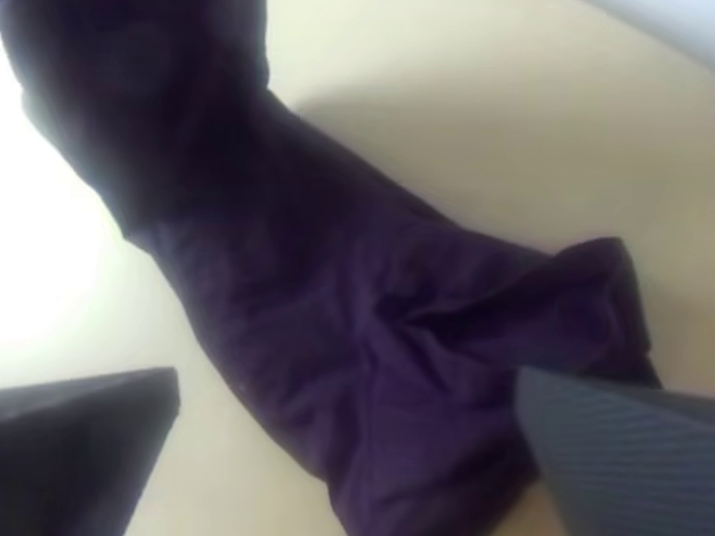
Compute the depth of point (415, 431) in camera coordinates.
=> roughly 24.3 cm
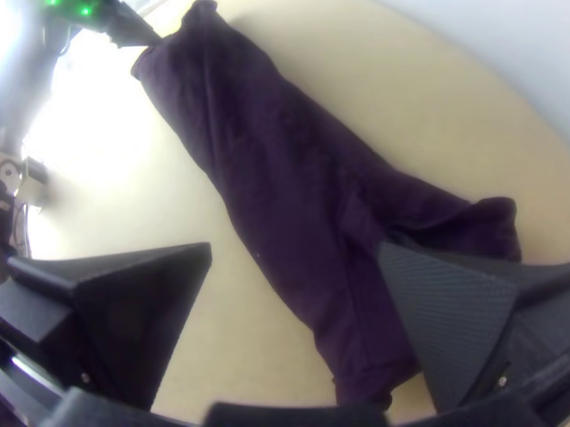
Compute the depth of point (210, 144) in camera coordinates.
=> roughly 27.5 cm
